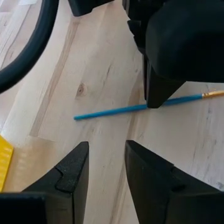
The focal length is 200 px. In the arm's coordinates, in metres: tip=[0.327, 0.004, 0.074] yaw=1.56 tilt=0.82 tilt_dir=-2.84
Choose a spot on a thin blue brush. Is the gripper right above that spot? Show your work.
Thin blue brush: pixel (118, 110)
Spot straight below the gripper: (130, 172)
Gap right in the picture ≈ -0.008 m
Gap up in the picture ≈ 0.064 m
Picture right, in the arm's axes = (cos(yaw), sin(yaw)) = (cos(1.56), sin(1.56)) = (0.011, 1.000)
Picture up, in the arm's axes = (-sin(yaw), cos(yaw)) = (-1.000, 0.011)
Move = gap right × picture right + gap up × picture up = -0.008 × (0.011, 1.000) + 0.064 × (-1.000, 0.011) = (-0.064, -0.007) m
New position = tip + move = (0.327, 0.004) + (-0.064, -0.007) = (0.263, -0.003) m
Distance to move = √((-0.064)² + (-0.007)²) = 0.064 m
Lined up (within 0.02 m)? 0.064 ≥ 0.02, so no
